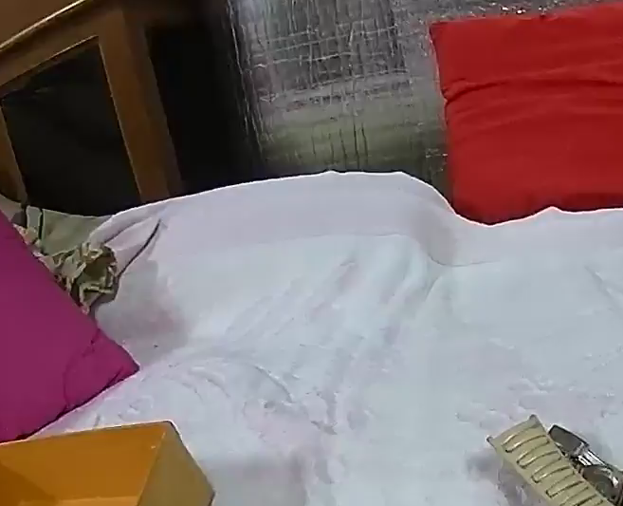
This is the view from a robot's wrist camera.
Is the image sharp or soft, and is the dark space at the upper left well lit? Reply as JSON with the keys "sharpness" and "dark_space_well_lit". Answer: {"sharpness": "soft", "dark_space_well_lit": false}
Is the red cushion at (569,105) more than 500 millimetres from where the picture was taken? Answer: Yes
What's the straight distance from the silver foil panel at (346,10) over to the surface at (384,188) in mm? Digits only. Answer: 462
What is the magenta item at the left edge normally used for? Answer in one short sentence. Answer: It looks like a cushion or pillow, which is normally used for resting or leaning on.
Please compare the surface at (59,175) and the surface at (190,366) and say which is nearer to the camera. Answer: surface at (190,366)
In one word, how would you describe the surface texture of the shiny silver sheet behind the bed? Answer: Wrinkled
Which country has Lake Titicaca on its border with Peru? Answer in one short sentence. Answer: Bolivia shares Lake Titicaca with Peru.
